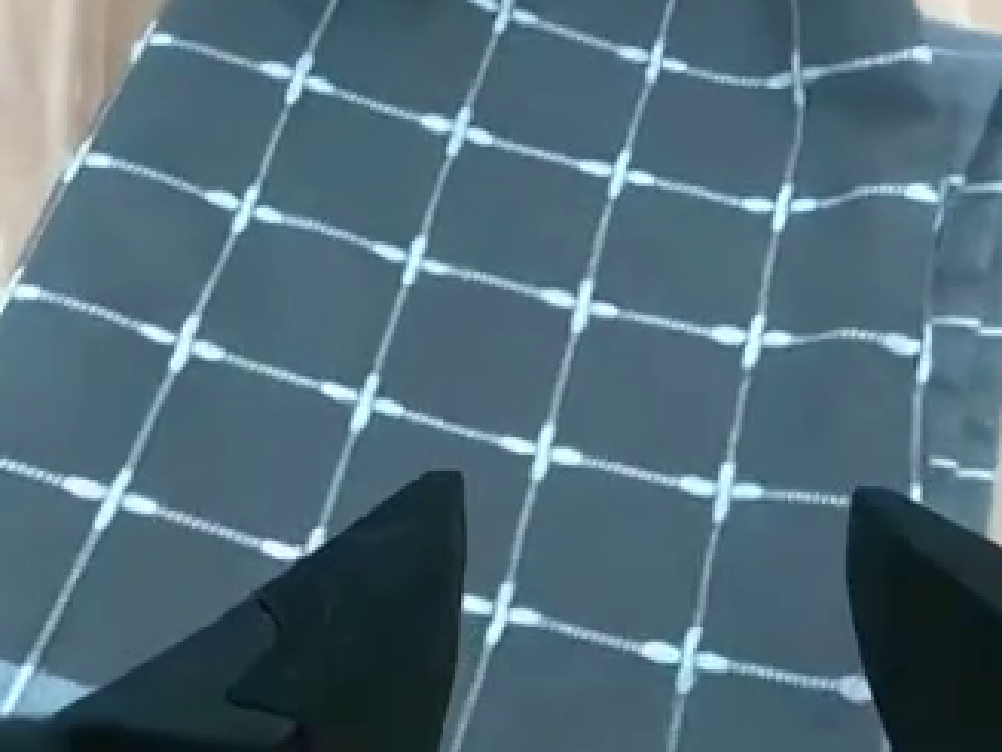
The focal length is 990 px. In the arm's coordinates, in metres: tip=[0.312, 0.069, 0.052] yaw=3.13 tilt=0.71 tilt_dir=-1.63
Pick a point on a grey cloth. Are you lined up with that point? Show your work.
Grey cloth: pixel (560, 227)
Going straight down, the gripper lands at: (613, 591)
Error right in the picture ~ -0.011 m
Error up in the picture ~ 0.075 m
Picture right, in the arm's axes = (cos(yaw), sin(yaw)) = (cos(3.13), sin(3.13)) = (-1.000, 0.012)
Picture up, in the arm's axes = (-sin(yaw), cos(yaw)) = (-0.012, -1.000)
Move = error right * picture right + error up * picture up = -0.011 * (-1.000, 0.012) + 0.075 * (-0.012, -1.000) = (0.010, -0.075) m
Goal = tip + move = (0.312, 0.069) + (0.010, -0.075) = (0.322, -0.006) m
Distance to move = sqrt(0.010**2 + (-0.075)**2) = 0.076 m
Lined up (within 0.02 m)? 0.076 >= 0.02, so no
